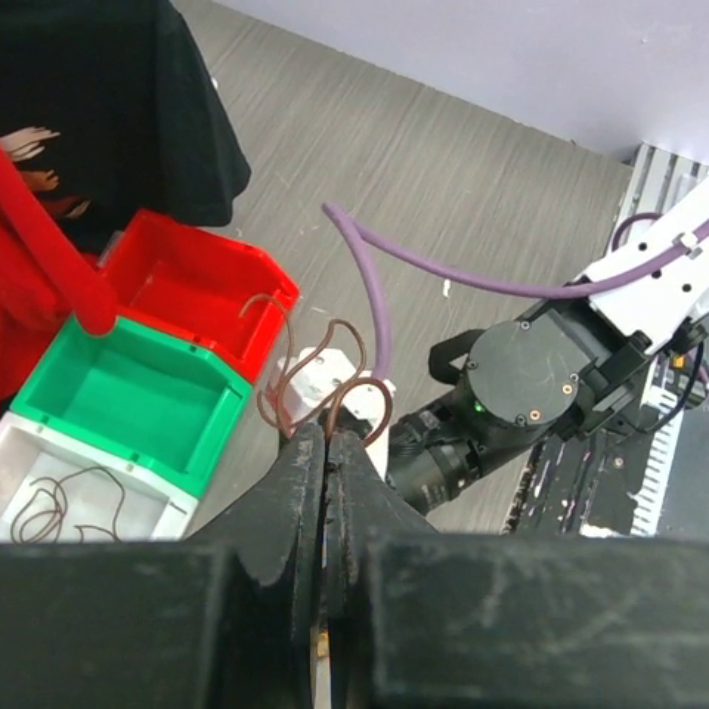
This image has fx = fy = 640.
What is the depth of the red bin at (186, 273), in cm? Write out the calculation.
Real size ≈ 18.1 cm
Opposite edges: (119, 244), (279, 329)
Size in the image = √((279 − 119)² + (329 − 244)²) = 181 px
Depth = focal length × real size / size in the image = 640 × 18.1 / 181 = 64.0 cm
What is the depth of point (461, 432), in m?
0.374
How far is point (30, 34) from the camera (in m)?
0.420
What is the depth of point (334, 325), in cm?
70.1
